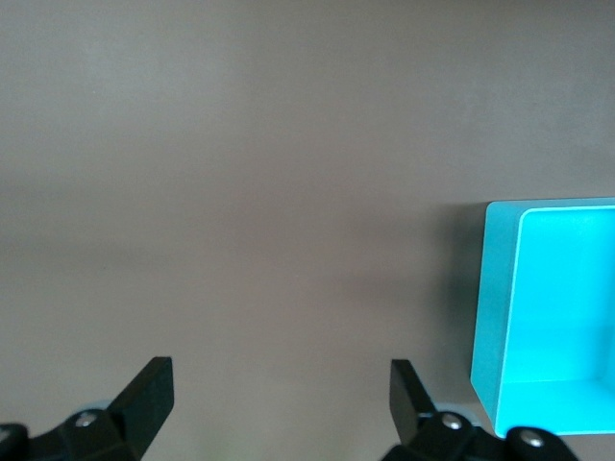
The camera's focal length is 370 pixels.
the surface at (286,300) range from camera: 55.6 cm.
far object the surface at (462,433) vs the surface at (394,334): The surface at (394,334).
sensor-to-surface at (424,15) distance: 46.3 cm.
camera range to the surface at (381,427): 62.0 cm.
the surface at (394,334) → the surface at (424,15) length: 44.6 cm.
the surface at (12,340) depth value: 56.2 cm.
